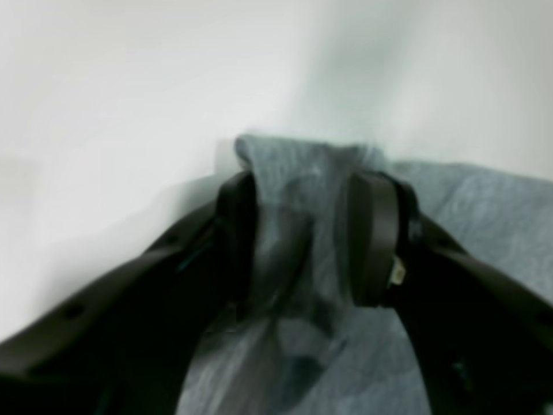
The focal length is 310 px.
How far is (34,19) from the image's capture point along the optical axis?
0.336ft

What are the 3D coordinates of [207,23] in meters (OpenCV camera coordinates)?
(-0.024, -0.065, 0.114)

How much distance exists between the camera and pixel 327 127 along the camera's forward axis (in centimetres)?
12.8

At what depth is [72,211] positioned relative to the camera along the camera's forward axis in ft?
0.36

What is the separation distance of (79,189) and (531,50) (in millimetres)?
224

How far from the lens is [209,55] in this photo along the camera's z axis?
115mm

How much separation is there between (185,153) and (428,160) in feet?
0.36

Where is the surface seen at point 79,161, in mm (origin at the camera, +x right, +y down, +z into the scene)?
(-63, -15, 109)

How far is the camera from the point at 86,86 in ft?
0.35

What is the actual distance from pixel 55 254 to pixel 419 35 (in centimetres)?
16.8

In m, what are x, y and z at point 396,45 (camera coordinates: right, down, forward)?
(0.053, -0.072, 0.134)

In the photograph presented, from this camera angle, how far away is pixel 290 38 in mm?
121

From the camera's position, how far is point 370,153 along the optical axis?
13.5cm

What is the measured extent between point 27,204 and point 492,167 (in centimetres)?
19.8

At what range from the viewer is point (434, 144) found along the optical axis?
0.14 m

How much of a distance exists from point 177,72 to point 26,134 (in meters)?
0.05

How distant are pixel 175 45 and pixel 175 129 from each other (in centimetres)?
2.8

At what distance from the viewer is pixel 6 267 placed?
10.7cm
